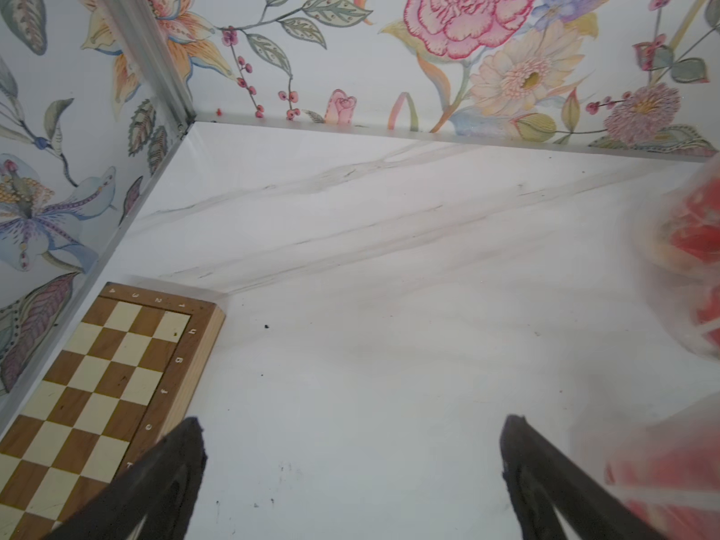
How far is the spot at x=695, y=396 from me, looking through this camera? 28.9 cm
Calculate the distance from the spot at x=289, y=177 to the wooden chessboard near x=103, y=398. 30.1 cm
Work out how far the spot at x=546, y=243 is from the spot at x=128, y=509. 41.9 cm
How far is the spot at x=695, y=396 away from the spot at x=491, y=393? 18.8 cm
Measure how far the spot at x=432, y=519 and the spot at x=0, y=353 are from each other. 46.0 cm
